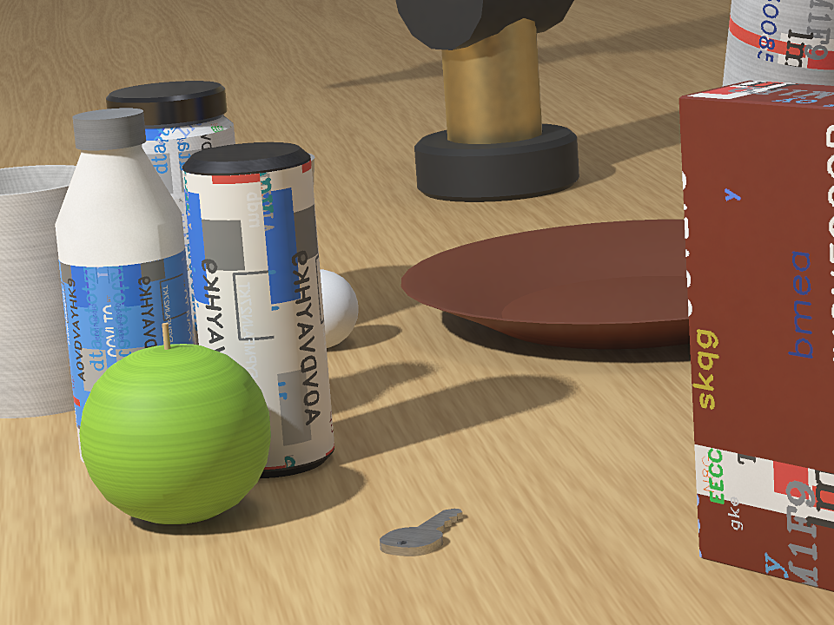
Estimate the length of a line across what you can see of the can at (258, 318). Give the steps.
True span ≈ 13.9 cm
Opposite edges: (244, 143), (272, 477)
Span in pixels = √((272 − 244)² + (477 − 143)²) = 335 px
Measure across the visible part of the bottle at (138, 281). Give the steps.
True span ≈ 5.4 cm
Opposite edges: (61, 289), (187, 276)
Span in pixels = √((187 − 61)² + (289 − 276)²) = 127 px
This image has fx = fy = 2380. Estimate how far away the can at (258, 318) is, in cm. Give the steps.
Depth = focal length × true span / span in pixels = 2380 × 13.9 / 335 = 98.8 cm
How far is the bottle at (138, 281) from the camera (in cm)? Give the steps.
Depth = focal length × true span / span in pixels = 2380 × 5.4 / 127 = 101.2 cm
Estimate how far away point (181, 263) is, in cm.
101.3
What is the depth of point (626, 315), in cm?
120.2
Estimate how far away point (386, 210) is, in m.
1.541
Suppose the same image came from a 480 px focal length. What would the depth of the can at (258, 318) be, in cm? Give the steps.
Depth = focal length × true span / span in pixels = 480 × 13.9 / 335 = 19.9 cm
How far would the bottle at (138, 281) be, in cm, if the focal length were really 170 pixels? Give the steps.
Depth = focal length × true span / span in pixels = 170 × 5.4 / 127 = 7.2 cm
